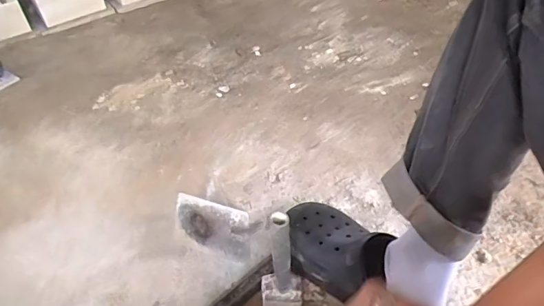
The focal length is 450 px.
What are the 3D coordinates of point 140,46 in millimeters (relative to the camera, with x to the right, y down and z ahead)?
(-386, -311, 1311)

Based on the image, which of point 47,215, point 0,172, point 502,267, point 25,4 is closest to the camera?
point 502,267

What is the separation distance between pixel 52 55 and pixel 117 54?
18.5 centimetres

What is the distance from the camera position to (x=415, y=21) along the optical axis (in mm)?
1387

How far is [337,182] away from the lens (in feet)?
2.82

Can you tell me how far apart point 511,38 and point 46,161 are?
86.4cm

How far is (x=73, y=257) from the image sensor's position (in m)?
0.76

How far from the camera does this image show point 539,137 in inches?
16.11

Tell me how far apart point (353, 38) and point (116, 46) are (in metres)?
0.70

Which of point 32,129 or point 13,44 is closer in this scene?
point 32,129

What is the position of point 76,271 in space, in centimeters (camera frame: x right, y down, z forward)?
(-32.9, 19.8, 75.2)

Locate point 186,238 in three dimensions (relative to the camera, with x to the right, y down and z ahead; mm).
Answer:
(-135, 135, 705)

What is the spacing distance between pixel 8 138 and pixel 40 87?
9.05 inches

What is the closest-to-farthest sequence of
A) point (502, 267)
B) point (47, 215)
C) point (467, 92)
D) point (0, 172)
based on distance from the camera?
1. point (467, 92)
2. point (502, 267)
3. point (47, 215)
4. point (0, 172)

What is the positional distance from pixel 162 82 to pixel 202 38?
10.40 inches

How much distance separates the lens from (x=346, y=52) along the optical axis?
1.26 meters

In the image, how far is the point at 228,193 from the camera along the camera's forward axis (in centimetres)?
84.2

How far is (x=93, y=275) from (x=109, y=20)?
3.157 feet

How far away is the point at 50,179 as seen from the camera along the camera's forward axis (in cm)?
88.4

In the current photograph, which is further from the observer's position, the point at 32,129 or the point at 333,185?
the point at 32,129

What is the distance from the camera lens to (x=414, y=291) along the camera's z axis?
566 millimetres

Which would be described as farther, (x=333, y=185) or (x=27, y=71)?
(x=27, y=71)

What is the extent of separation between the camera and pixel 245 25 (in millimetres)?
1359
